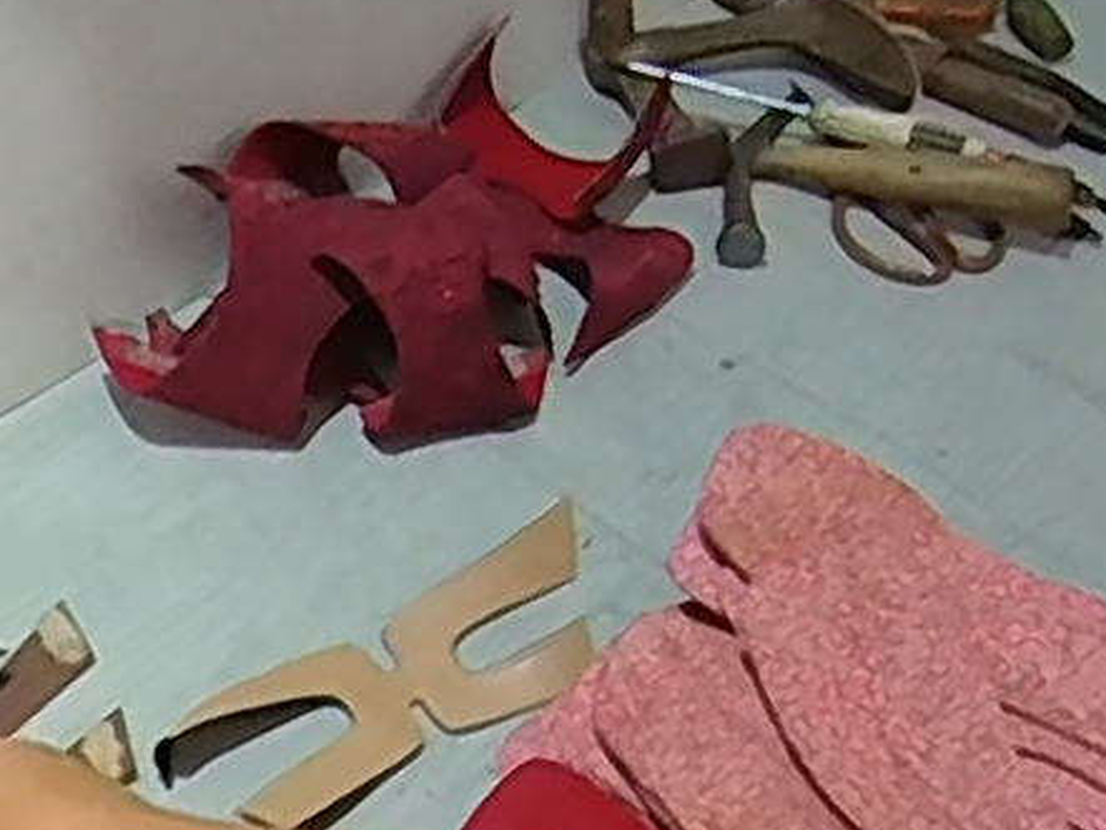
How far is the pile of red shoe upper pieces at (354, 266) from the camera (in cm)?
85.4
